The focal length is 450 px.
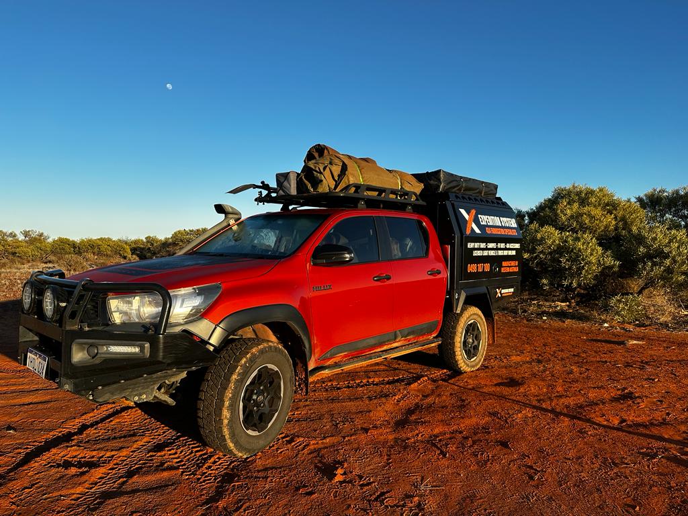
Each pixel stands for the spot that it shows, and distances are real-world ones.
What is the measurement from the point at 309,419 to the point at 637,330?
763cm

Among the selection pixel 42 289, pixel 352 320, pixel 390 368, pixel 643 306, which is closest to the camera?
pixel 42 289

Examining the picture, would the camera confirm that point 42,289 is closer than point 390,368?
Yes

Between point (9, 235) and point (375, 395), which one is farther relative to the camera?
point (9, 235)

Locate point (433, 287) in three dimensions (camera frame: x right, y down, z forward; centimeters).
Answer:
(103, 34, 521)

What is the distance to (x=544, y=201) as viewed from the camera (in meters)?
14.5

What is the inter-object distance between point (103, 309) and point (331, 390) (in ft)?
8.76

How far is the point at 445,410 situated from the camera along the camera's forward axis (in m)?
4.39

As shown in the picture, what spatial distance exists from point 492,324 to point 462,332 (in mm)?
845

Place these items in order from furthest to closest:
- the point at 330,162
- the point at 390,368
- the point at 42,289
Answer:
the point at 390,368 > the point at 330,162 > the point at 42,289

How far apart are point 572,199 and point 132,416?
44.1 ft

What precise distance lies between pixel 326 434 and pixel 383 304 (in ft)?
4.51

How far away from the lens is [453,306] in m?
5.59

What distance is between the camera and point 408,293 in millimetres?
4836

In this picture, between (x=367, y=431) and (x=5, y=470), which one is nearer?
(x=5, y=470)

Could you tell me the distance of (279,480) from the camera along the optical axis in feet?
9.93

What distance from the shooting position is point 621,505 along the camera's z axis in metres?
2.80

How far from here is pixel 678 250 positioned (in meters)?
9.83

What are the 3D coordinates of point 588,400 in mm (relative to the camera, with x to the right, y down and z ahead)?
(2541, 1486, 4680)

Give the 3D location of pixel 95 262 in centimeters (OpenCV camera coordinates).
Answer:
(-1025, 18, 1852)

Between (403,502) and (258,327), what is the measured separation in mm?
1684

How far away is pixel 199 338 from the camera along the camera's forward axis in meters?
3.06

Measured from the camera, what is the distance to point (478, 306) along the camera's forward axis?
642 cm
